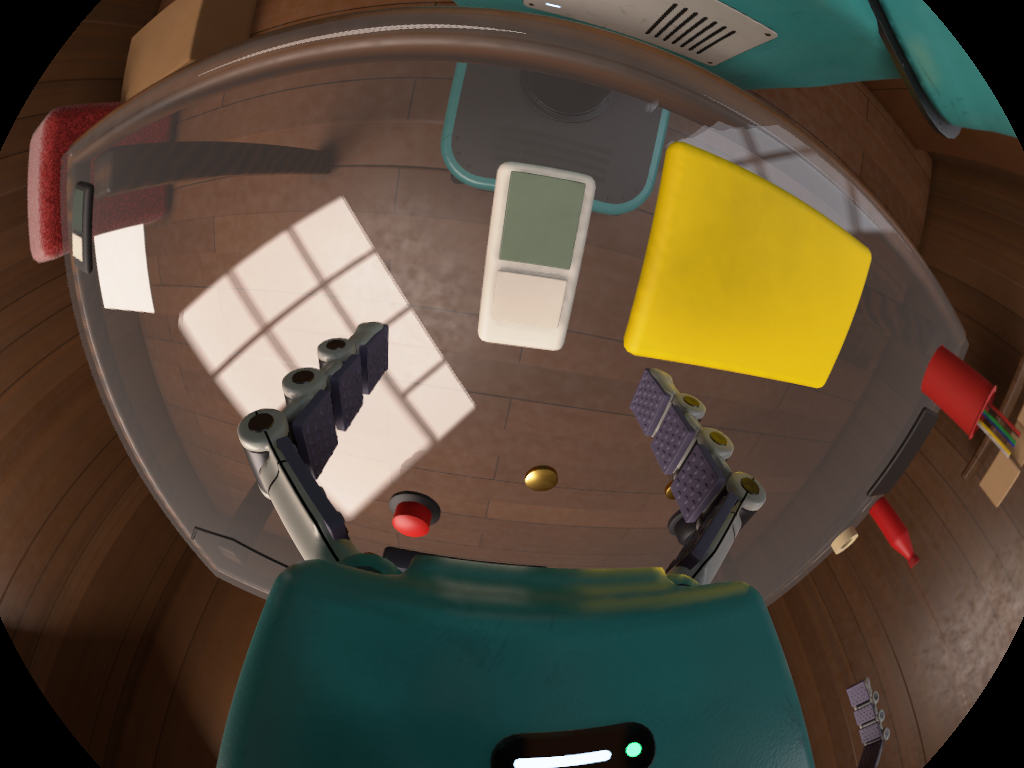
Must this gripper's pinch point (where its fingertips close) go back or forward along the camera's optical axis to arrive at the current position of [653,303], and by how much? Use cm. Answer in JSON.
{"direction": "forward", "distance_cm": 3.7}

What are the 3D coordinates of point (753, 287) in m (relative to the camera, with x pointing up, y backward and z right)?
(0.063, -0.177, 0.159)

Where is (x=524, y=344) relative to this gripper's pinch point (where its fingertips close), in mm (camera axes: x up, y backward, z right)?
(17, -58, 5)

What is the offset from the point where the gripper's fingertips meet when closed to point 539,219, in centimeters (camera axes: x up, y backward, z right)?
(8.0, -1.6, 1.2)

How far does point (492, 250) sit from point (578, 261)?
0.160ft

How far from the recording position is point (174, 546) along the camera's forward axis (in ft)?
3.918

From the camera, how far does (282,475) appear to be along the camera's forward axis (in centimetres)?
6.4

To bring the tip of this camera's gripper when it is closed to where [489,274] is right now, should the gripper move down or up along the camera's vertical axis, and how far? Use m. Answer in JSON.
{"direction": "up", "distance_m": 0.054}

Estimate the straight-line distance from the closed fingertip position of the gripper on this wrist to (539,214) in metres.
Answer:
0.084

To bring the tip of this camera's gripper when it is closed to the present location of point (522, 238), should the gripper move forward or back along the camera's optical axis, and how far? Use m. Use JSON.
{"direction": "forward", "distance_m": 0.021}

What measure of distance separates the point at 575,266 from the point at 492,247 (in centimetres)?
4.8

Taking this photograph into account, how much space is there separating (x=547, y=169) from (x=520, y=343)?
0.342 ft

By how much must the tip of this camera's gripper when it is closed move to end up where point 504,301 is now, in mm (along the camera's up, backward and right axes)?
(39, -40, -7)

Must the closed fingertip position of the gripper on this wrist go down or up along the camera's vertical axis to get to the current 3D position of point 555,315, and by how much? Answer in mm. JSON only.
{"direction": "up", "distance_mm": 32}

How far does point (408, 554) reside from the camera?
34.5 centimetres

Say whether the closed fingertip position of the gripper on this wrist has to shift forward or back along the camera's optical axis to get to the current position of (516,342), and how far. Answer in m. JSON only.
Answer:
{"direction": "forward", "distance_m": 0.057}

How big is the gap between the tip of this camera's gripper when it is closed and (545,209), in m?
0.087

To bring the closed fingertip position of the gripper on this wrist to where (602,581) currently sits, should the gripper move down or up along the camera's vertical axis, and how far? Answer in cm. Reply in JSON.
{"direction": "down", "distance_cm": 4.0}

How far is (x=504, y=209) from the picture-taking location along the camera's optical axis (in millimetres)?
165

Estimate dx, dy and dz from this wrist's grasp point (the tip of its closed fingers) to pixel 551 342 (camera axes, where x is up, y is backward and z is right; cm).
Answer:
(1.8, -5.6, 2.2)
